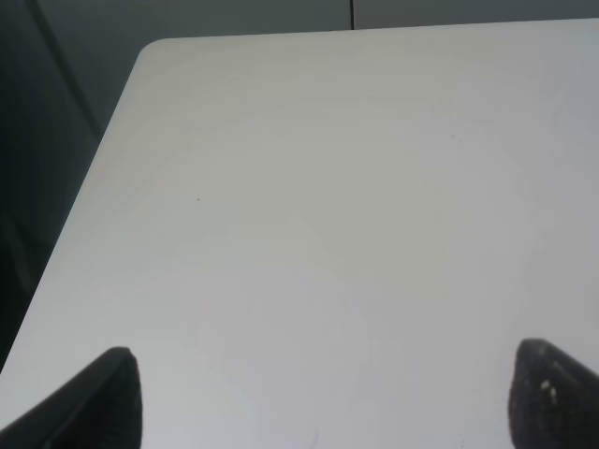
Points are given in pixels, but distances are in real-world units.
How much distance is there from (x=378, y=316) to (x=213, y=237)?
0.147 metres

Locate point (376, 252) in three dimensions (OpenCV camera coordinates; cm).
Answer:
(5.9, 2.3, 42.6)

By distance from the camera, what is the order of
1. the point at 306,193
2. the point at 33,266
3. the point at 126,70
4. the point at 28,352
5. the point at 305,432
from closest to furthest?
the point at 305,432, the point at 28,352, the point at 306,193, the point at 126,70, the point at 33,266

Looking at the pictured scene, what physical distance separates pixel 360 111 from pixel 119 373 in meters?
0.467

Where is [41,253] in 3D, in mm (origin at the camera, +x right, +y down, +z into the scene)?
(-543, 69, 1216)

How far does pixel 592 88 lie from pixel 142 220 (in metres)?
0.424

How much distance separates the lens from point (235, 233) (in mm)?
452

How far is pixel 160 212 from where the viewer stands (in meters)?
0.475

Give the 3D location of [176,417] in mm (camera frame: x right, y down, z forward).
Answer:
(-75, 121, 354)

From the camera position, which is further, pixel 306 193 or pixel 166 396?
pixel 306 193

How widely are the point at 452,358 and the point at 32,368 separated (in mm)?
279

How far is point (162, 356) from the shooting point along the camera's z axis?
1.257 feet

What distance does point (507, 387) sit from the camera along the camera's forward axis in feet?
1.131

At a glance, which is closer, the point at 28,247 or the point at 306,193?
the point at 306,193

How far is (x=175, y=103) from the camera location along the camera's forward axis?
0.581m

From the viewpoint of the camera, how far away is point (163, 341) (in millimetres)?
391

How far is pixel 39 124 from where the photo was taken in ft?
3.455

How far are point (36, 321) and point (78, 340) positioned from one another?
40 mm

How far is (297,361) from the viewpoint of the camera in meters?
0.370

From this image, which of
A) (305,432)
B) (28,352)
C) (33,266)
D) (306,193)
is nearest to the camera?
(305,432)

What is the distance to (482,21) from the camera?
2.573 ft

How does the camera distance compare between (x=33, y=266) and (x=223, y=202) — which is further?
(x=33, y=266)

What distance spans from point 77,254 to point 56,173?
75.9 centimetres
